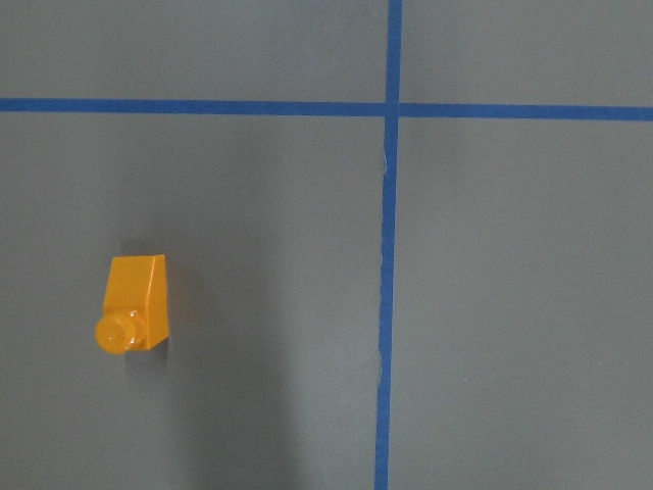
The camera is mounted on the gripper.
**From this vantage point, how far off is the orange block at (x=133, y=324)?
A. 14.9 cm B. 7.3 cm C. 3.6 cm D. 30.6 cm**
D.

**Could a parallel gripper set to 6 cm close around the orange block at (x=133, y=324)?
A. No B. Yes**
B.

